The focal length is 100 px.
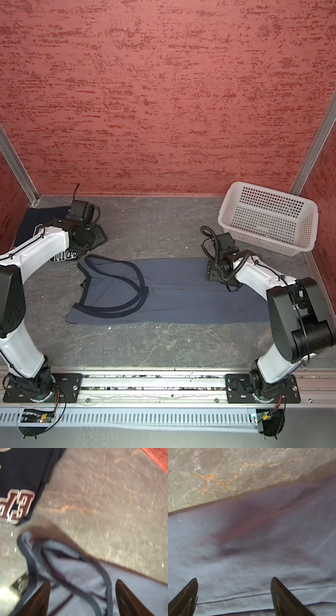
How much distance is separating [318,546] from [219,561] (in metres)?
0.129

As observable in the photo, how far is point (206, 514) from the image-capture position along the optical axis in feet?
0.400

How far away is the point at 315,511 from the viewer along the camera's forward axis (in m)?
0.135

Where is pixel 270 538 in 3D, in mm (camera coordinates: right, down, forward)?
(23, 8, 133)

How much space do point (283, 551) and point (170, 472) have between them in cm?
18.4

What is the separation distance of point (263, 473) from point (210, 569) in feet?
0.458

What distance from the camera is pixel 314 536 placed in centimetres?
13.8

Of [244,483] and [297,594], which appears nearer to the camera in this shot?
[244,483]

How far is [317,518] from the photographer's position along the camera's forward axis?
136 mm

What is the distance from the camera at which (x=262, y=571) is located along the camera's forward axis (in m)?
0.137

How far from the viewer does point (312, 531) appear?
0.450 ft

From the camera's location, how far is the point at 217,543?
0.416 feet

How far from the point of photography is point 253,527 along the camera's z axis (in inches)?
5.12

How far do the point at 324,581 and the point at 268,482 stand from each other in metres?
0.137

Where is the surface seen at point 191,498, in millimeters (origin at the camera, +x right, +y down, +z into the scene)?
(-83, -44, 118)

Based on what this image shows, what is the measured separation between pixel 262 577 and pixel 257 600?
0.105 ft

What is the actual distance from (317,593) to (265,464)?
0.553ft

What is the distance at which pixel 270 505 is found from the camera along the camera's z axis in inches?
5.10

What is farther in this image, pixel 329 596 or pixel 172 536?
pixel 329 596

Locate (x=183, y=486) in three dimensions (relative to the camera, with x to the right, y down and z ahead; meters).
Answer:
(-0.095, -0.060, 0.116)

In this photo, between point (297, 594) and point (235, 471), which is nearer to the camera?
point (235, 471)
